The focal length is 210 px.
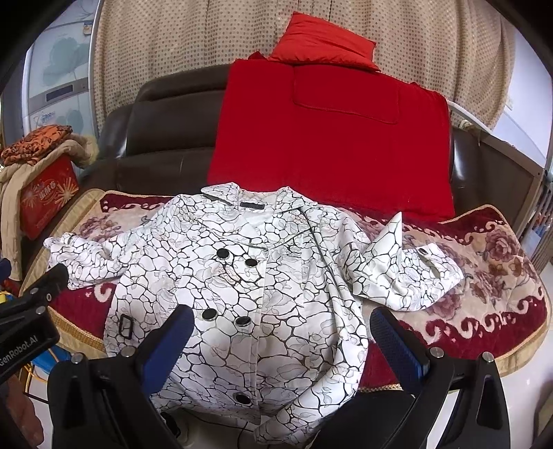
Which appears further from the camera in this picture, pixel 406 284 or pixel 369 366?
pixel 406 284

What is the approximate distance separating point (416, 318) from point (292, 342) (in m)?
0.23

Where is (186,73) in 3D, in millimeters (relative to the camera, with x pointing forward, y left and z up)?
(576, 368, 669)

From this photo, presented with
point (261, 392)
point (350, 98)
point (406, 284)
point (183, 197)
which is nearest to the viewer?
point (261, 392)

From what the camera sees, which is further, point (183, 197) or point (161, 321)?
point (183, 197)

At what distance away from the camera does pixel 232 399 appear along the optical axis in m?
0.24

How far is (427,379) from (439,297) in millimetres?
383

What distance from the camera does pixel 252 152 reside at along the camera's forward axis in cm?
59.9

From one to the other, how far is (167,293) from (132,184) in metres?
0.57

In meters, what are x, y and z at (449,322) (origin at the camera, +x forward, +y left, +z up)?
(0.296, -0.335, -0.156)

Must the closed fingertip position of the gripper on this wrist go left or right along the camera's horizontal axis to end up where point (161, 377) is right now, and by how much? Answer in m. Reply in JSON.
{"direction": "left", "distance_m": 0.052}

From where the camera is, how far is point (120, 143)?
66.4cm

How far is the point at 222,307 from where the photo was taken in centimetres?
30.7

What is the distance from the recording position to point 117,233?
44.1 centimetres

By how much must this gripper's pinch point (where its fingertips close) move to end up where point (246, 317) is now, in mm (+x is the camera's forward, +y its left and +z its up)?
(167, 49, -73)

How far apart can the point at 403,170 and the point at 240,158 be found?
1.730 ft

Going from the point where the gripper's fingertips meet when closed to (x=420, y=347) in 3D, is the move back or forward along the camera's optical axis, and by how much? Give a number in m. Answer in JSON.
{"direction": "back", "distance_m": 0.060}

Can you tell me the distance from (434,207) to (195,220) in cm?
74.9

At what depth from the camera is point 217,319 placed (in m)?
0.29

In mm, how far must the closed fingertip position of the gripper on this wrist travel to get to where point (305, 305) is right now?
204

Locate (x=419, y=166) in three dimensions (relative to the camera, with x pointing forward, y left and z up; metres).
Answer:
(0.576, -0.478, 0.261)

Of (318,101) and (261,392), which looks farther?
(318,101)

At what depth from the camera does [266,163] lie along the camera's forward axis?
60.7 cm

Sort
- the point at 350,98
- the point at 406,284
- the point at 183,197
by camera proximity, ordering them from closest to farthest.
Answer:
the point at 406,284 → the point at 183,197 → the point at 350,98

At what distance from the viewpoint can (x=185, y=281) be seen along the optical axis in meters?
0.33

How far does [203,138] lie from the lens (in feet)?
2.03

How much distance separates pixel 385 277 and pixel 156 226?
18.19 inches
